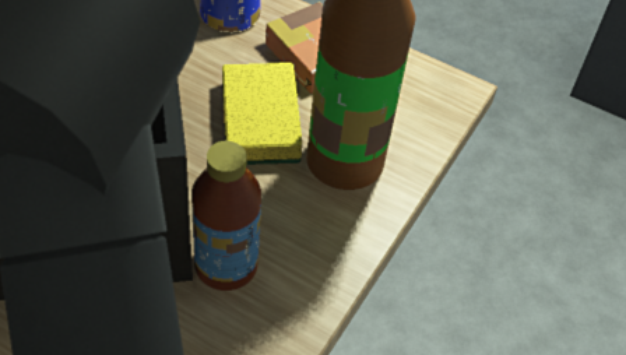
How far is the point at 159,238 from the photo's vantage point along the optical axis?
0.354 metres

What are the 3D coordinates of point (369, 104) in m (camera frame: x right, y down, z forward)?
(0.047, -0.062, 0.775)

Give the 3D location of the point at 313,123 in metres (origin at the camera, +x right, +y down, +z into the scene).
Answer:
(0.000, -0.049, 0.830)

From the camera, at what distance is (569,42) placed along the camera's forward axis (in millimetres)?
2371

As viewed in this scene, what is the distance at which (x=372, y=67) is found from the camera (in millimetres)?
741

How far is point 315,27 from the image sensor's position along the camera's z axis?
95.9cm

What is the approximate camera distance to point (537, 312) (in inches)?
73.52

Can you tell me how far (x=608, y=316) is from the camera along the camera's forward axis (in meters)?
1.875

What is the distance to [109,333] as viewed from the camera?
32.9 cm

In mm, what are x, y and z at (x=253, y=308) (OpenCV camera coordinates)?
(-51, 111, 782)

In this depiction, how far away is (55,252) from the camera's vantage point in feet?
1.079

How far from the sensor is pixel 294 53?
0.934 meters
